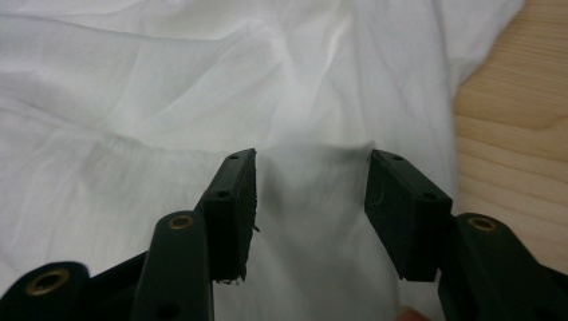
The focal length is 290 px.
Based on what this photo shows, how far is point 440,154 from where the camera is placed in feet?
0.425

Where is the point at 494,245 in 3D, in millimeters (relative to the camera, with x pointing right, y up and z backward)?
(46, -18, -63)

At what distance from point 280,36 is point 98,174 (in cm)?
14.0

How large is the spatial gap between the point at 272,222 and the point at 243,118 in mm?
66

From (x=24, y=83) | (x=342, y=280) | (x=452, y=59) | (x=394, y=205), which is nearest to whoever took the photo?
(x=394, y=205)

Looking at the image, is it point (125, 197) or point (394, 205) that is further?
point (125, 197)

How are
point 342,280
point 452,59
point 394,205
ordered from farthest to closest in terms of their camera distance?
point 452,59
point 342,280
point 394,205

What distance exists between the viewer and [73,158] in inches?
7.02

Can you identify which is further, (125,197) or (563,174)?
(125,197)

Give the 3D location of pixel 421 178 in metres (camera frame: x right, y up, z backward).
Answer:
(0.040, -0.005, -0.083)

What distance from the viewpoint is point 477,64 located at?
15.8 centimetres

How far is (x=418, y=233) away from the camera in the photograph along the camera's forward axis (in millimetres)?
75

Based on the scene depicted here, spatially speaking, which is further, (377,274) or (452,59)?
(452,59)

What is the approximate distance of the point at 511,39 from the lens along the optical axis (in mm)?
161

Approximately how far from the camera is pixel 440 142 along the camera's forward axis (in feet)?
0.435

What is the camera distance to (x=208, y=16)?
20.2 centimetres

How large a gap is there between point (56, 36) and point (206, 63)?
0.134 m

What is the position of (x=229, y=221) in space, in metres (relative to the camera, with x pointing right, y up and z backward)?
(-0.014, -0.016, -0.076)

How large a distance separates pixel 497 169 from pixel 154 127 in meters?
0.186

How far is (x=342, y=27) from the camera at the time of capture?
0.177 metres

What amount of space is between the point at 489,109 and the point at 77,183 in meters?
0.231

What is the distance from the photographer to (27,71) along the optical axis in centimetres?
21.4

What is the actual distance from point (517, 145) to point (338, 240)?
98mm
